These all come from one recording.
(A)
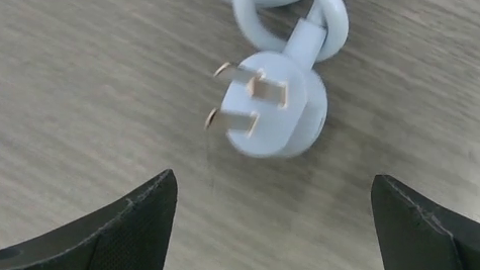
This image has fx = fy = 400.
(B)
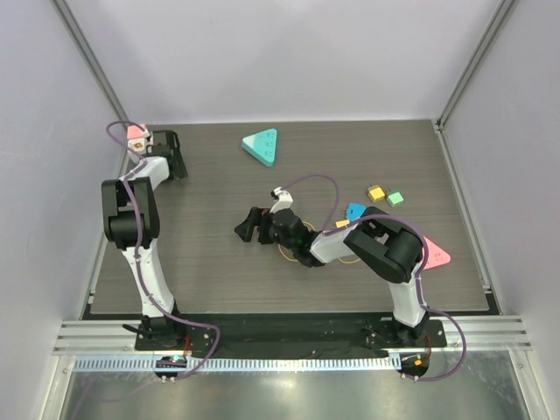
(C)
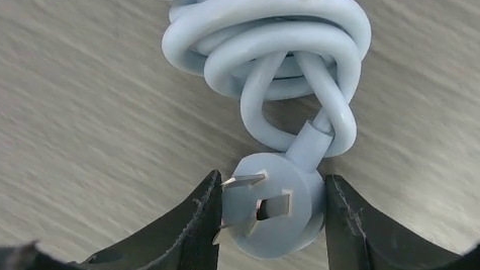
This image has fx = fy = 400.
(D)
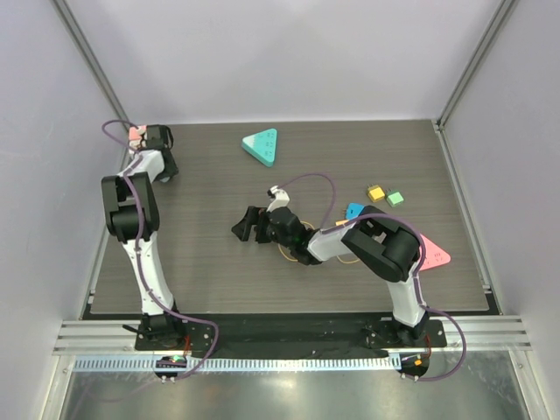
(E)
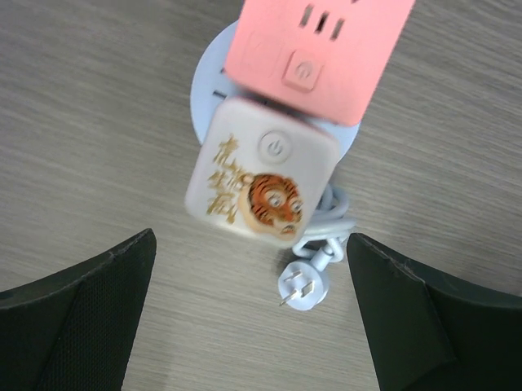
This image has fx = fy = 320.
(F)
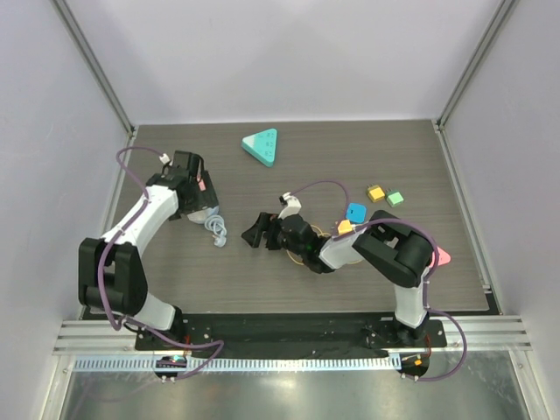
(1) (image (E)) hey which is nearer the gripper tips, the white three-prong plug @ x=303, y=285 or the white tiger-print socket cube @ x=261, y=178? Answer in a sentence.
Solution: The white tiger-print socket cube is nearest.
